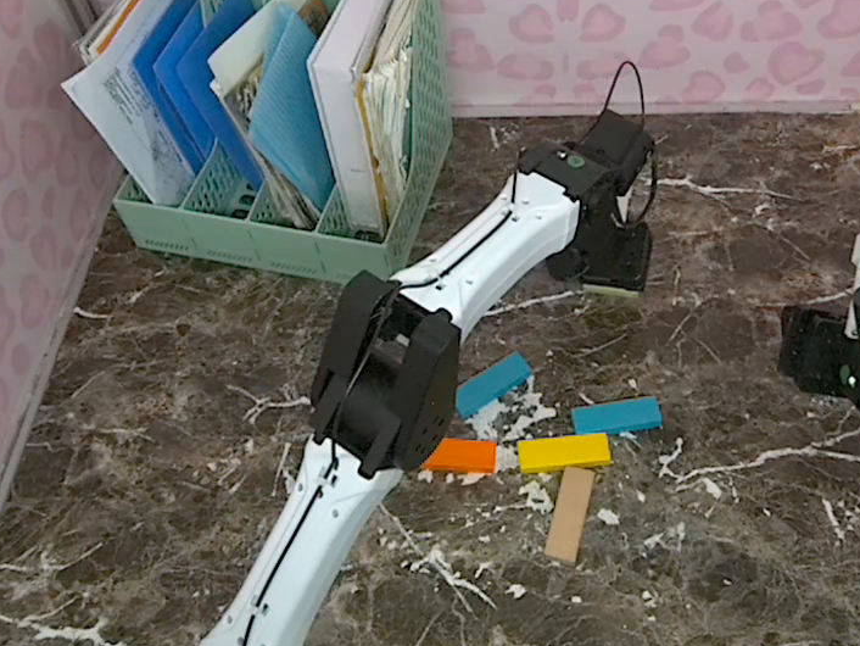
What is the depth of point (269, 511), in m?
0.895
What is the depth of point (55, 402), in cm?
97.3
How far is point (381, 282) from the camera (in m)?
0.663
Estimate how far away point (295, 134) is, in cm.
96.3
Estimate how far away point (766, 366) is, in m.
0.991
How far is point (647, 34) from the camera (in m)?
1.180
